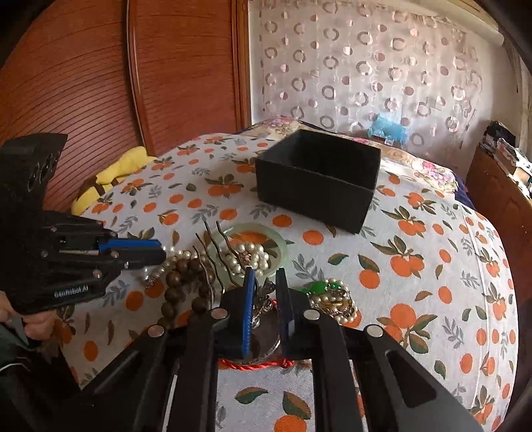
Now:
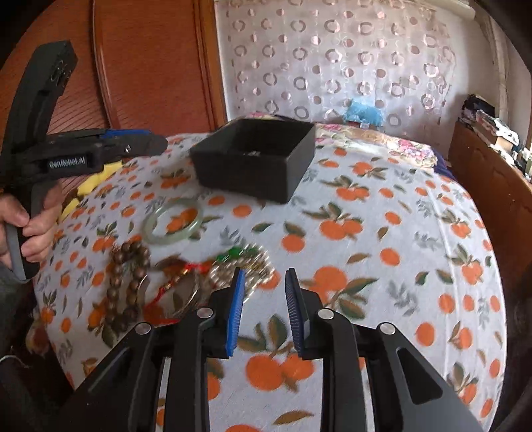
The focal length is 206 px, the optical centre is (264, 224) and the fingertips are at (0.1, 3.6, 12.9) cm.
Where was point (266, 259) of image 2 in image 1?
[349, 296]
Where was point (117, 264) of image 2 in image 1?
[173, 287]
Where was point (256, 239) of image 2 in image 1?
[334, 272]
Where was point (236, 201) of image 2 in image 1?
[305, 225]
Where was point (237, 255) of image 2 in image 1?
[321, 291]
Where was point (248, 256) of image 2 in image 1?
[334, 293]
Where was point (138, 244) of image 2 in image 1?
[198, 265]
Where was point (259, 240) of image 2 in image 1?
[338, 273]
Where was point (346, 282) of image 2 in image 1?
[415, 319]
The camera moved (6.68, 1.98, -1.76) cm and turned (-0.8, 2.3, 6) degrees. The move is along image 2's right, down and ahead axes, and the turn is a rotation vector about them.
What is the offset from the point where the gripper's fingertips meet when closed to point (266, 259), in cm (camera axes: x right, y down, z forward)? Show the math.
Match in image 1: (349, 296)
Lens distortion: too large to triangulate
Depth by eye ≈ 17.0 cm
Right of the camera = (x - centre x) × depth / focal length = (266 - 264) × 17.0 / 206 = 0.2 cm
Down from the camera = (y - centre y) × depth / focal length = (259 - 224) × 17.0 / 206 = 2.9 cm
Offset = (right, down, depth) - fingertips = (0.2, 2.9, 17.0) - (0.1, 3.6, 12.9) = (0.1, -0.7, 4.1) cm
Between the fingers? no
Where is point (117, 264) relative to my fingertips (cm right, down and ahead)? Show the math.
Match in image 1: (173, 287)
Lens distortion: too large to triangulate
Depth by eye ≈ 16.7 cm
Right of the camera ≈ -15.0 cm
Down from the camera ≈ 4.1 cm
Offset = (right, down, depth) - fingertips = (-15.0, 4.1, 16.7) - (0.1, 3.6, 12.9) = (-15.1, 0.5, 3.8) cm
Between the fingers? no
